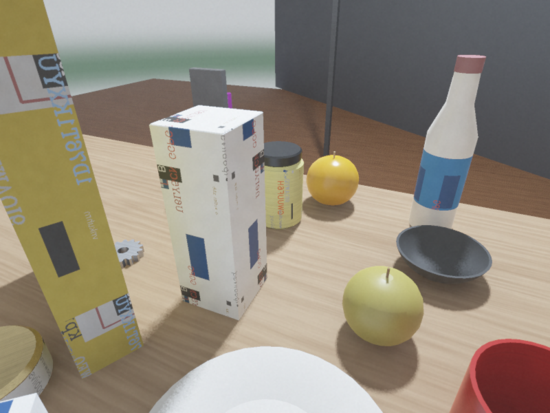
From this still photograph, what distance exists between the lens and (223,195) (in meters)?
0.286

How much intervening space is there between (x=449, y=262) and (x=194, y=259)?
311 millimetres

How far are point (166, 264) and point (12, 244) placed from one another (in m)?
0.233

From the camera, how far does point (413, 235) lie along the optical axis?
452mm

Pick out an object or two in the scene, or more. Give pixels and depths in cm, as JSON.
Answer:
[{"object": "box", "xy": [214, 204], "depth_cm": 29.4}, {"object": "bottle", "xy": [448, 149], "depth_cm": 43.0}, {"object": "bowl", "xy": [443, 254], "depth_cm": 44.3}, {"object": "gear", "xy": [128, 252], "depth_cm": 44.3}]

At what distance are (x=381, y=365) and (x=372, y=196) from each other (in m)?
0.333

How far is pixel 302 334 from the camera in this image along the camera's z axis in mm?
340

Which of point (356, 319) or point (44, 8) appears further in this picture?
point (356, 319)

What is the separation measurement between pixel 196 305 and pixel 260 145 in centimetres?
18.8

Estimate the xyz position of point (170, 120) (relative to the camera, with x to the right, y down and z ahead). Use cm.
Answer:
(-8.9, -7.2, 29.1)

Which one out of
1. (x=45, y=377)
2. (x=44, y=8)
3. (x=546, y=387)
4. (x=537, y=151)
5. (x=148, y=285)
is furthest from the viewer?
(x=537, y=151)

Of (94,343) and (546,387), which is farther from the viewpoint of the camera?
(94,343)

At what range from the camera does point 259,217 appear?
35.4 cm

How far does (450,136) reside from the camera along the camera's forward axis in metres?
0.424

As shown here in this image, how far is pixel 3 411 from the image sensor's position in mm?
154

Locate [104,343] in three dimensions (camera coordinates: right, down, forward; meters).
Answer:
(-0.149, 0.120, 0.300)

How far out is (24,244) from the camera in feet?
0.755

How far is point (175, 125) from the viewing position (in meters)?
0.278
